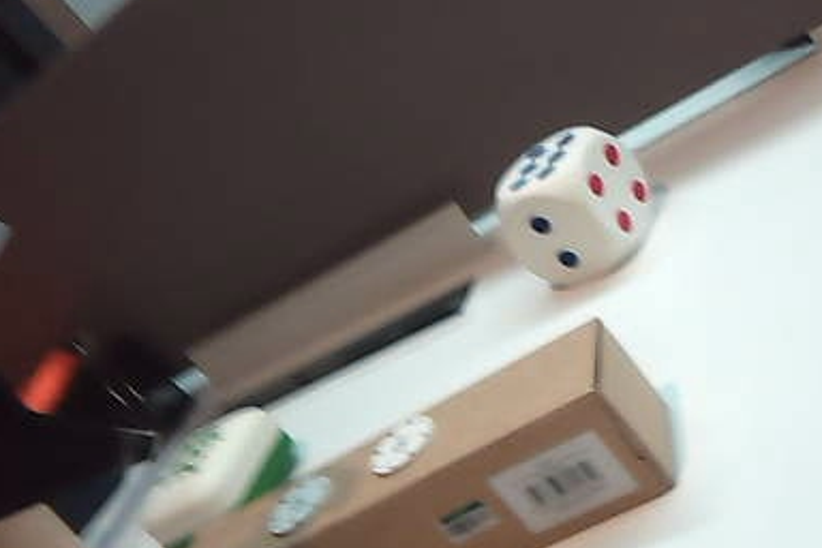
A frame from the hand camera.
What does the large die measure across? 111 millimetres.
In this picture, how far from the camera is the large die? 644 millimetres.
